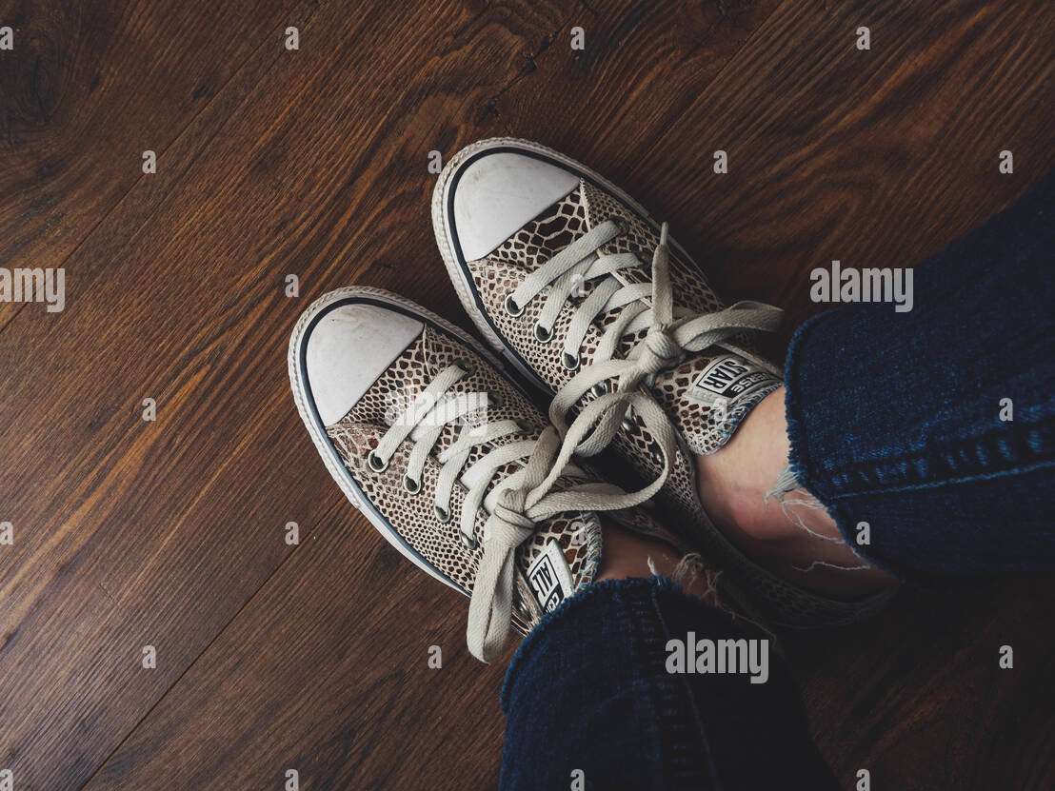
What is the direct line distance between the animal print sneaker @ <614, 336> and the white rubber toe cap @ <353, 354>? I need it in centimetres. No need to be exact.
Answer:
Estimated: 11 centimetres.
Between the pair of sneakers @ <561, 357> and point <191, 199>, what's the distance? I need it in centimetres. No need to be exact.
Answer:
Straight line: 18 centimetres.
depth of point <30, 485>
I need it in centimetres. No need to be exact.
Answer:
Close to 42 centimetres.
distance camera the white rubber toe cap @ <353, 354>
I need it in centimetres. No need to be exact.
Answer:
Its depth is about 40 centimetres.
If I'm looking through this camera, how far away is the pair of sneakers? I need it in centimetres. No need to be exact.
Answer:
Approximately 40 centimetres.
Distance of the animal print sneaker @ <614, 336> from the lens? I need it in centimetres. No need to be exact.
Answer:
Approximately 39 centimetres.
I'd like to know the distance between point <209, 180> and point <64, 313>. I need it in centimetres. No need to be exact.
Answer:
Around 9 centimetres.
